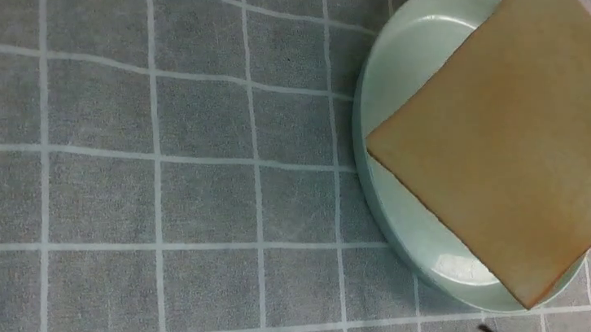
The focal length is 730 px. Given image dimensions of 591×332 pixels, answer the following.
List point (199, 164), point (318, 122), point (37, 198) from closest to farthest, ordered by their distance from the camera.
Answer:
point (37, 198) < point (199, 164) < point (318, 122)

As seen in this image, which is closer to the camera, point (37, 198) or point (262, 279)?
point (37, 198)

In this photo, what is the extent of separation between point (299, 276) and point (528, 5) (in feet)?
0.535

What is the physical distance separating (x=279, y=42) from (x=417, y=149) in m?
0.088

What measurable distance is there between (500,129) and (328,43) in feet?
0.335

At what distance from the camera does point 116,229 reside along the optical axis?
0.302 m

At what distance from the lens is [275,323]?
34.0cm

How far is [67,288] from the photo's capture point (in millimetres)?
285

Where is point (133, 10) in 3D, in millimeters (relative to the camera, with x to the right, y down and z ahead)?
(-71, -68, 328)

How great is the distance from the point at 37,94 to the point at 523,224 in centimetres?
23.5

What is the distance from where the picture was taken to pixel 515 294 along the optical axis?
377 mm

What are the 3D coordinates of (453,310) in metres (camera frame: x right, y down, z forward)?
(0.089, 0.081, 0.410)

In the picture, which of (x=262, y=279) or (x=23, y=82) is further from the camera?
(x=262, y=279)

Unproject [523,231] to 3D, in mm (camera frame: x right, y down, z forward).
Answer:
(113, 33, 367)

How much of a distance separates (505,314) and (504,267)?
0.145ft

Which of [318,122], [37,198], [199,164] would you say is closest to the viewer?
[37,198]

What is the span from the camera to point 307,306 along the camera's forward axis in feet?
1.157

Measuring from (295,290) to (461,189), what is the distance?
9.7cm

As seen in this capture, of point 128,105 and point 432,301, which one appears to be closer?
point 128,105

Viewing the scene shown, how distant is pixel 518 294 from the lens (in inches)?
14.80

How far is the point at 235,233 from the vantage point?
33.6cm

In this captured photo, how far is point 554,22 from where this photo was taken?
1.096 ft

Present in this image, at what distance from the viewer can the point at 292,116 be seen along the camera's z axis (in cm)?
37.1
